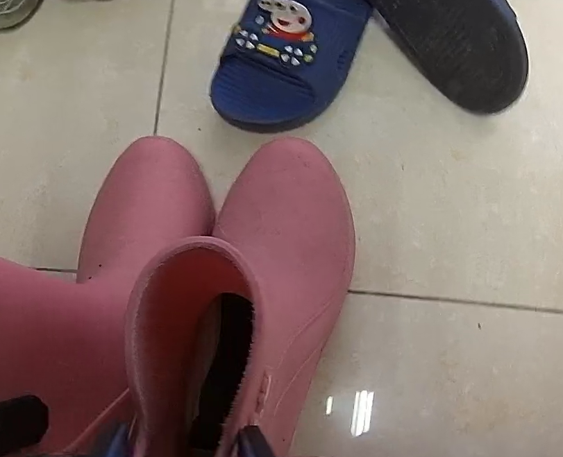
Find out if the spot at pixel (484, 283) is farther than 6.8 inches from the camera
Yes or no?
yes
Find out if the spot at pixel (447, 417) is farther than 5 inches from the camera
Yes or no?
yes
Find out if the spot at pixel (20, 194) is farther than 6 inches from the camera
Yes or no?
yes
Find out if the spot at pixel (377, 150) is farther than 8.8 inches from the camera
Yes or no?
yes
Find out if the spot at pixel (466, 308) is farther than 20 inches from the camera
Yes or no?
no
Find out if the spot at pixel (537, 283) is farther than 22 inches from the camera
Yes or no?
no
